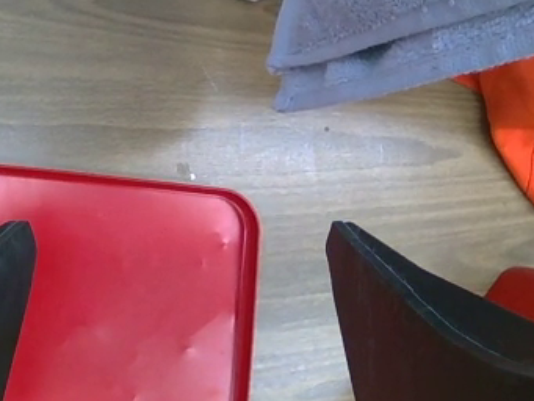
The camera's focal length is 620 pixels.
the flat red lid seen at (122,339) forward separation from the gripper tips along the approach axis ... 2 in
